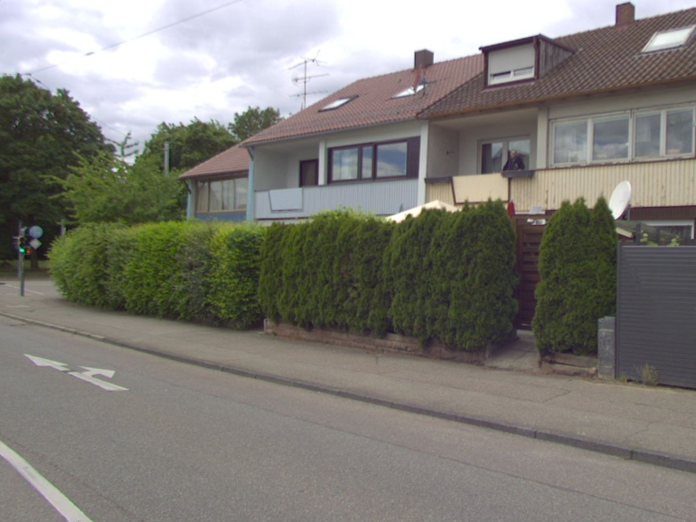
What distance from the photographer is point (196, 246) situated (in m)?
17.1

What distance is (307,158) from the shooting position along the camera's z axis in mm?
26554

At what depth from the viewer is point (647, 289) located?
26.9 feet

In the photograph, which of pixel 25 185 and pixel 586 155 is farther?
pixel 25 185

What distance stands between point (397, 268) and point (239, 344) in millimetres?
4165

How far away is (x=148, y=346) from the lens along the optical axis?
45.6 ft

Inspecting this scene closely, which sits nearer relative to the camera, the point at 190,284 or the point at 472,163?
the point at 190,284

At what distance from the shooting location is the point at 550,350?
9330mm

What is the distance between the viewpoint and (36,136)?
2260 inches

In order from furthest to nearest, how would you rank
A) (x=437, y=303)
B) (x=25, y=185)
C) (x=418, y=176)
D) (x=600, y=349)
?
(x=25, y=185) → (x=418, y=176) → (x=437, y=303) → (x=600, y=349)

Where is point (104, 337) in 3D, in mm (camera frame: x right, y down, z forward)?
(-5655, 1731, 15738)

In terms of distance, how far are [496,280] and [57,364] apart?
24.5 ft

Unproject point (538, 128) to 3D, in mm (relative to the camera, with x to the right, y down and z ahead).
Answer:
(5246, -3542, 17057)

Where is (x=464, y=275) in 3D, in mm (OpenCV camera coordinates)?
(1930, 221, 10358)

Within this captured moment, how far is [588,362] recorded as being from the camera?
8.91 meters

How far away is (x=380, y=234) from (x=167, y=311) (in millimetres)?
9023

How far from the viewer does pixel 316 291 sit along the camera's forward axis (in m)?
13.4

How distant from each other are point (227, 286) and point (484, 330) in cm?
771

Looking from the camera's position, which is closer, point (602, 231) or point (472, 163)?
point (602, 231)

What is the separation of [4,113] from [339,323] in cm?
5348

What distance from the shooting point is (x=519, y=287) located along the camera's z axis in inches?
424

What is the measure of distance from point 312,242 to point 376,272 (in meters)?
1.93

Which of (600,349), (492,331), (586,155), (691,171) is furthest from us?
(586,155)
